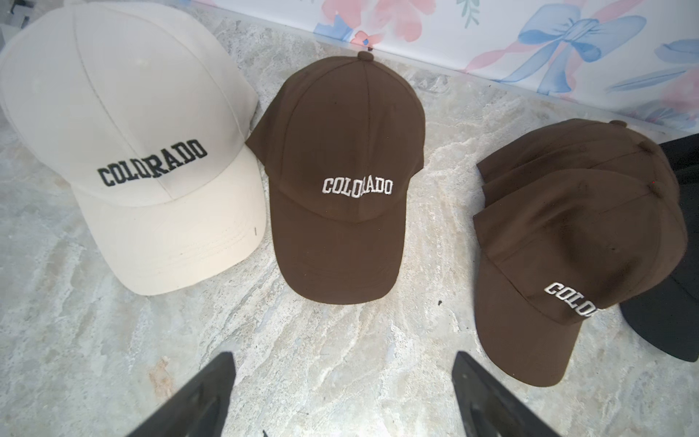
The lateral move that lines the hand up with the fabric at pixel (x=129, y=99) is fifteen centimetres to the left.
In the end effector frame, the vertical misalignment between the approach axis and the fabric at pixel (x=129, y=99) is eight centimetres up.
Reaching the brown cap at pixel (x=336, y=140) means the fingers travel one centimetre to the left, five centimetres up and sixteen centimetres forward.
